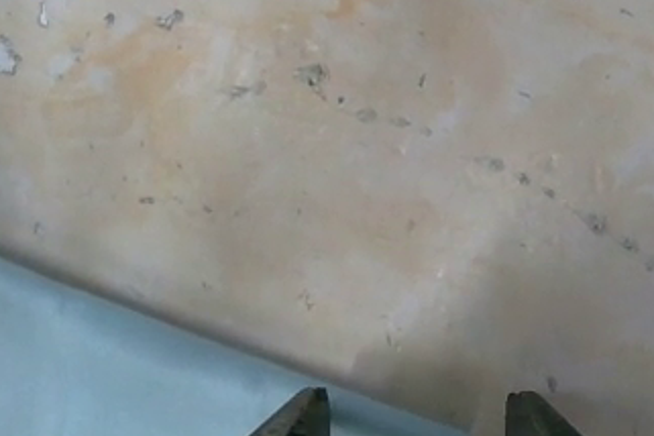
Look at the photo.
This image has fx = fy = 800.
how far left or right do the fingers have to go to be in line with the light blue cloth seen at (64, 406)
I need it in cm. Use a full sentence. Lining my fingers up with the light blue cloth seen at (64, 406) takes a sideways move of 8 cm left.
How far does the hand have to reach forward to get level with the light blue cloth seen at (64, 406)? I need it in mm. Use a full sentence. Only counting the approach direction, the light blue cloth seen at (64, 406) is forward of the fingertip plane by 16 mm.
